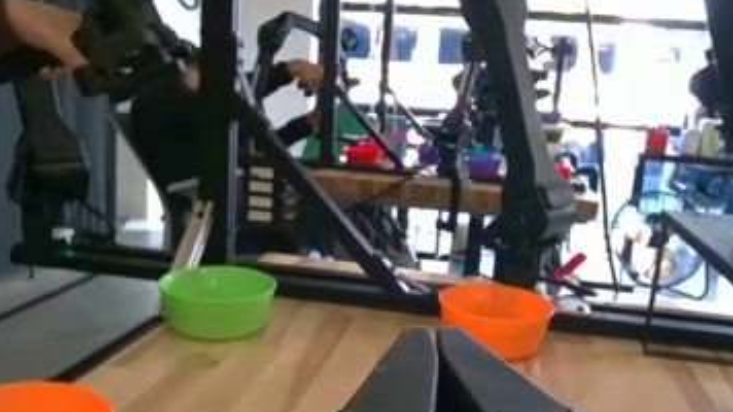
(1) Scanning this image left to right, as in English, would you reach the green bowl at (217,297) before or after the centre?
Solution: before
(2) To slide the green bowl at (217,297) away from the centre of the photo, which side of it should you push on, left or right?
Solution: right
